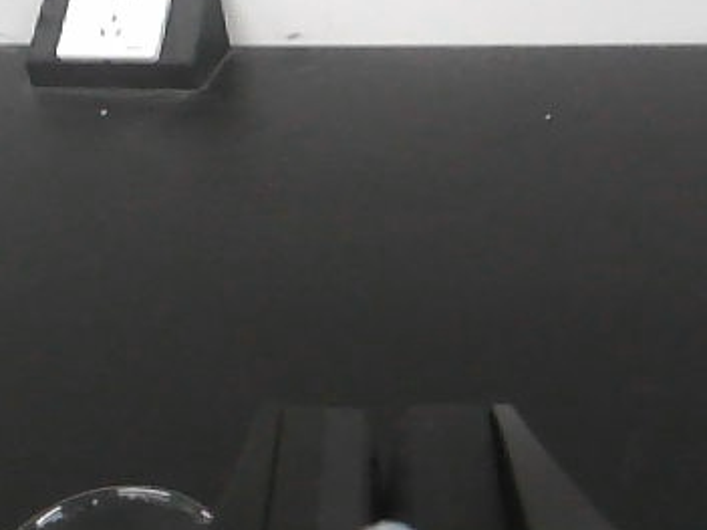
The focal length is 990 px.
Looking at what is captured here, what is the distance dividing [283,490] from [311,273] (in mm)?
471

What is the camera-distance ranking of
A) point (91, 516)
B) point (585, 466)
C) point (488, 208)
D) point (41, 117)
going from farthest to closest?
point (41, 117), point (488, 208), point (585, 466), point (91, 516)

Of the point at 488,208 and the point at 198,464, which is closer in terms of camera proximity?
the point at 198,464

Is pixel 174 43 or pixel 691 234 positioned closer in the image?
pixel 691 234

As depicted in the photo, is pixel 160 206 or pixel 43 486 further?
pixel 160 206

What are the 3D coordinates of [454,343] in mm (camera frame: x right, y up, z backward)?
(52, -40, -509)

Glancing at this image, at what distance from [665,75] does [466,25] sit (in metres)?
0.168

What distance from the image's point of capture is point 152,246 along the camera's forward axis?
60.6 cm

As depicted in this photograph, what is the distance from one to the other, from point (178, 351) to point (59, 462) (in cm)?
8.5

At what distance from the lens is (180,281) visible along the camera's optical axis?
1.886 ft

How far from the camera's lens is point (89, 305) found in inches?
22.15

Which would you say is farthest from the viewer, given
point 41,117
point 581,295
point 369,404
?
point 41,117

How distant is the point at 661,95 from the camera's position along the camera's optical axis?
71.1 cm

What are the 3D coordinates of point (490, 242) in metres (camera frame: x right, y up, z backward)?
(0.081, 0.013, -0.581)

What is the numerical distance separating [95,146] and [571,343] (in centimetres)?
38.8

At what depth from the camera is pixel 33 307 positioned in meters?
0.565

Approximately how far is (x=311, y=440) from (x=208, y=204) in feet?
1.792

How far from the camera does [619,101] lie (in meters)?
0.711

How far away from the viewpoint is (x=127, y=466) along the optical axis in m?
0.459

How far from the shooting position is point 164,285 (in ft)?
1.879

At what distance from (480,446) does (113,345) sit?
0.448 meters

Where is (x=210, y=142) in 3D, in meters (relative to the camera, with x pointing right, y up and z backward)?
(-0.102, 0.088, -0.711)

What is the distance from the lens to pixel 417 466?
10.4 cm
